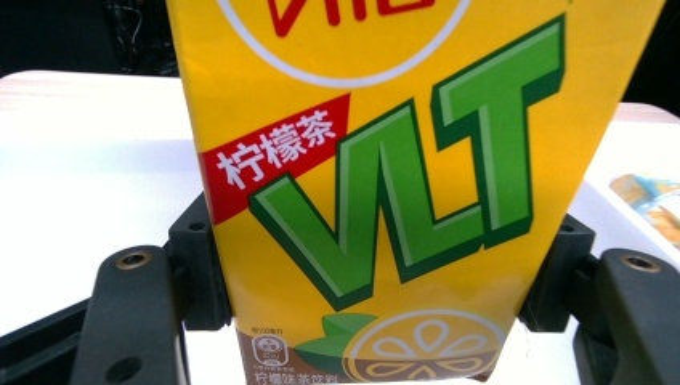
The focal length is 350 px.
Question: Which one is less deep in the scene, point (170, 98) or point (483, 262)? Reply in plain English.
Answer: The nearer one is point (483, 262).

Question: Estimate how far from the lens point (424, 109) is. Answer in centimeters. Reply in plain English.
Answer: About 5.0 cm.

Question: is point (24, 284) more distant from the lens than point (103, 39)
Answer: No.

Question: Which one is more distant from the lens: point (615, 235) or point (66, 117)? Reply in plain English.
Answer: I'd go with point (66, 117).

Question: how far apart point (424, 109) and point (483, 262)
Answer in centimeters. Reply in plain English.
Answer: I get 3.4 cm.

